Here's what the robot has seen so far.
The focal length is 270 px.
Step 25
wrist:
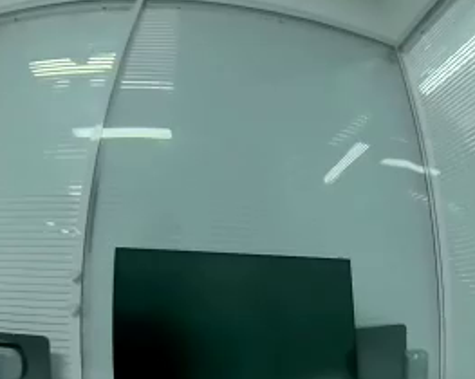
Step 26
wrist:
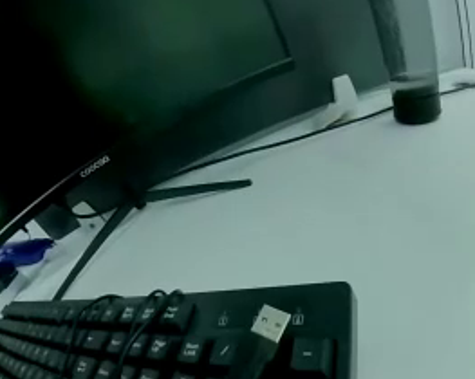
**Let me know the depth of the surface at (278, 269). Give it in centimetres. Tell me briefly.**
About 21.3 centimeters from the camera.

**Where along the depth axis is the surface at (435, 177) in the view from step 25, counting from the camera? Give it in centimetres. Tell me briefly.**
Approximately 98.9 centimeters.

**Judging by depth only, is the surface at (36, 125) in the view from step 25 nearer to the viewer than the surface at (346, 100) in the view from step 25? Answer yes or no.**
yes

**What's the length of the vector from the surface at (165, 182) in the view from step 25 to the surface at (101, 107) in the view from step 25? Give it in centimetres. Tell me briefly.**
Somewhere around 37.5 centimeters.

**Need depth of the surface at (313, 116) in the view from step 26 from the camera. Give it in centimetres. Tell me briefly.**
50.5 centimeters, roughly.

